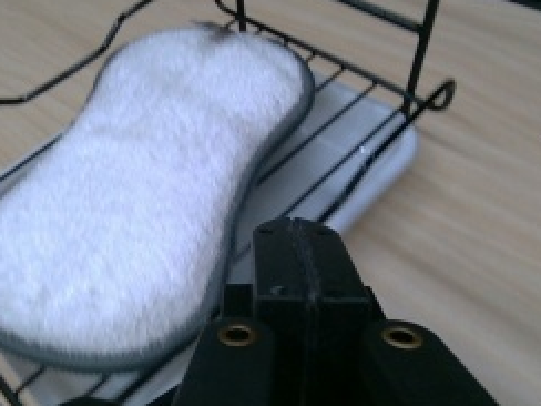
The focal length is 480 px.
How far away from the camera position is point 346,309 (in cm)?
7.4

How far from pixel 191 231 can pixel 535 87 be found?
8.21 inches

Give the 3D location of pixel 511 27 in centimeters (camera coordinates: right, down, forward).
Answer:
(14.2, -10.4, 29.7)

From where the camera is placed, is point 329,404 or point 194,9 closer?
point 329,404

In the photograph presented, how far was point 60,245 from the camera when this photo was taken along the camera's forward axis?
154 millimetres

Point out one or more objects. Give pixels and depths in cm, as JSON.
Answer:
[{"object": "pale tray", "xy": [393, 165], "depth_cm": 20.5}]

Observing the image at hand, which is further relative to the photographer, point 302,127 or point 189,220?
point 302,127

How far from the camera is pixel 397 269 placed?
0.660 feet

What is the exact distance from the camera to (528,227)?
8.31 inches

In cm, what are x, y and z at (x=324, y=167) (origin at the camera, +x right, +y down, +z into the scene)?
(2.2, -1.5, 20.4)

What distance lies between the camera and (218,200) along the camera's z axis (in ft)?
0.547

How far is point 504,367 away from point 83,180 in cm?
16.5

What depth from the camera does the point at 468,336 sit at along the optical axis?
183mm

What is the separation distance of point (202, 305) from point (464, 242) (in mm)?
120

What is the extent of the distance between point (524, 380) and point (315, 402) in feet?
0.423

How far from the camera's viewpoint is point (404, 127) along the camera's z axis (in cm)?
21.4

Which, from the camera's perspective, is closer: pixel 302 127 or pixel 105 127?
pixel 105 127

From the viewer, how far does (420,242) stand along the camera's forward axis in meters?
0.209
